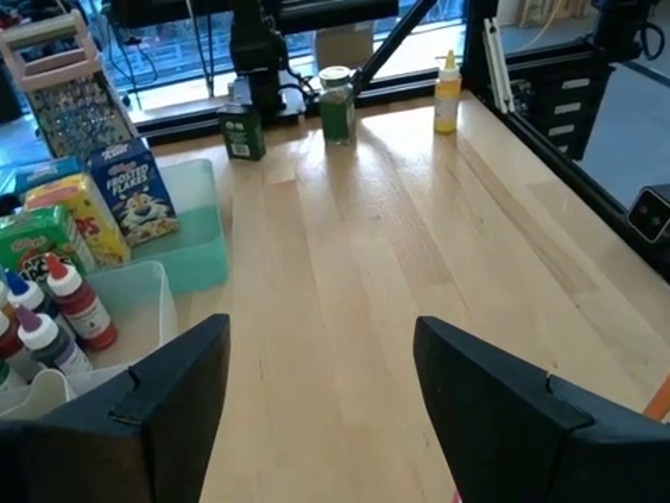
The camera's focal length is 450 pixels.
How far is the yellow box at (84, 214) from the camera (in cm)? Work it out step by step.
True size ≈ 11.8 cm
Edges: (46, 185), (129, 249)
Size in the image = √((129 - 46)² + (249 - 185)²) = 105 px
Distance = focal length · true size / size in the image = 450 · 11.8 / 105 = 50.6 cm
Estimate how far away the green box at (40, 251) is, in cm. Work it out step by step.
True size ≈ 6.9 cm
Edges: (32, 209), (45, 276)
Size in the image = √((45 - 32)² + (276 - 209)²) = 68 px
Distance = focal length · true size / size in the image = 450 · 6.9 / 68 = 45.7 cm
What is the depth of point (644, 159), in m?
1.952
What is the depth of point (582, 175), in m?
0.556
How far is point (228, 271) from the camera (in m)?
0.513
